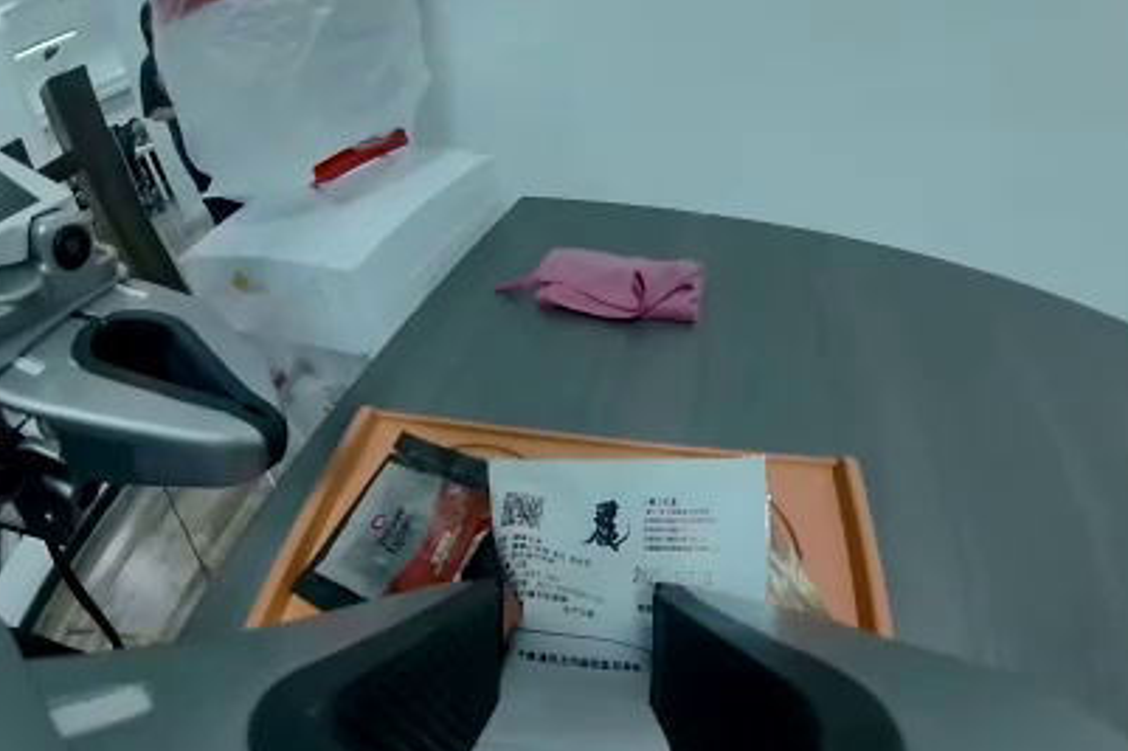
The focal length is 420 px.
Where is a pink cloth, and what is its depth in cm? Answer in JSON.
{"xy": [575, 279], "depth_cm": 38.1}
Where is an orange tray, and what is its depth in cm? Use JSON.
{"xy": [819, 493], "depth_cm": 17.1}
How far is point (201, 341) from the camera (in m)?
0.131
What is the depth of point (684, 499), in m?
0.105
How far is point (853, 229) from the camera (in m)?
0.482
